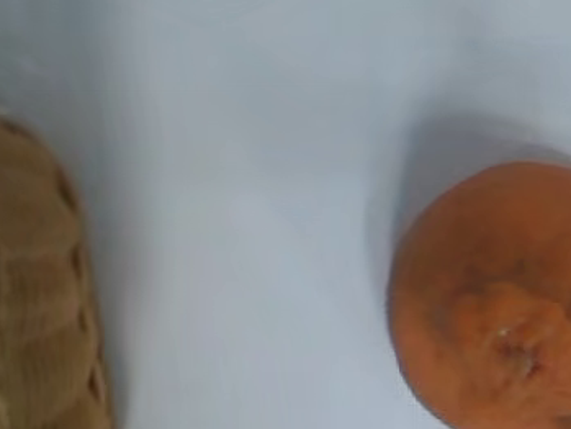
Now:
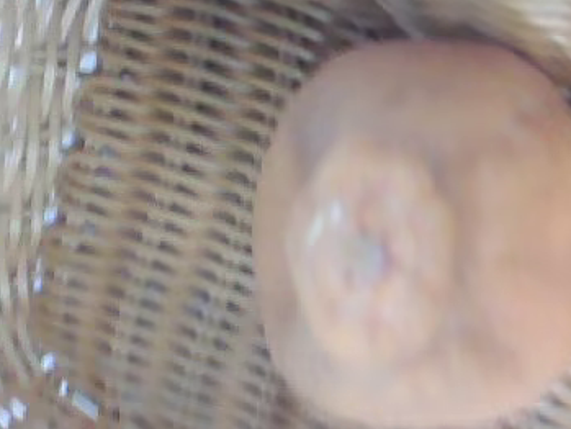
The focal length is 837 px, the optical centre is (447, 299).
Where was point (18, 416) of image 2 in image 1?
out of view
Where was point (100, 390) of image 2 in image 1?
out of view
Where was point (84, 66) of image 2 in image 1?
out of view
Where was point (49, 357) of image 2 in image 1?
out of view
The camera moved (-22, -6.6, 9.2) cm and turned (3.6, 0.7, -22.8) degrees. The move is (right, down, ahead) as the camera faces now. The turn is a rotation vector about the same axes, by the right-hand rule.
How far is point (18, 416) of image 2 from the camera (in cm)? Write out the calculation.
Same point in image 1: out of view, so can't triangulate
Estimated depth ~ 22.7 cm
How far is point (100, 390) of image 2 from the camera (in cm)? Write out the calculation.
Same point in image 1: out of view, so can't triangulate
Estimated depth ~ 23.1 cm
